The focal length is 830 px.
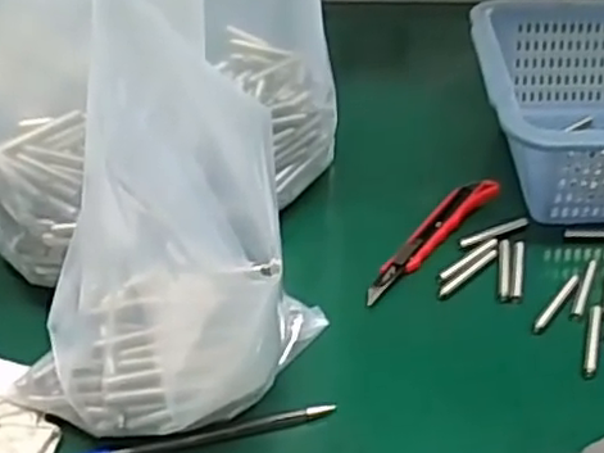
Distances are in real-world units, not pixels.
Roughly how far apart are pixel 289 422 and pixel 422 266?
0.16m

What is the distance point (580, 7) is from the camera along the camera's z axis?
699 mm

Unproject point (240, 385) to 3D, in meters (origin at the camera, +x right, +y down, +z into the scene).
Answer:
(-0.030, 0.078, 0.409)

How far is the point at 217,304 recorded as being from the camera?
37.8 centimetres

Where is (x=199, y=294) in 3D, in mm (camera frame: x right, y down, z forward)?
(-45, 30, 376)

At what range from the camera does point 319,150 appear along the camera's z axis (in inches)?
24.13

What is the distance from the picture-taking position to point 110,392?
17.13 inches

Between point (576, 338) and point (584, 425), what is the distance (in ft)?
0.22

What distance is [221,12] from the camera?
643 mm

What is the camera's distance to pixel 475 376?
477mm

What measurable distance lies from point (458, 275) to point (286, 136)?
0.495 ft

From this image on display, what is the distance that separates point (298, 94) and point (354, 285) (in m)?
0.14

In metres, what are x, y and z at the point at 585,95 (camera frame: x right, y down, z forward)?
(0.251, -0.116, 0.714)

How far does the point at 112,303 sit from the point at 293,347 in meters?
0.14

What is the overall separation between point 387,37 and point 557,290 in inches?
23.98

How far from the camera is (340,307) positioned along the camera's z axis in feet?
1.76

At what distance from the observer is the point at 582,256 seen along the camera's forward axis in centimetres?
55.8

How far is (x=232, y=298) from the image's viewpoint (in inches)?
14.98
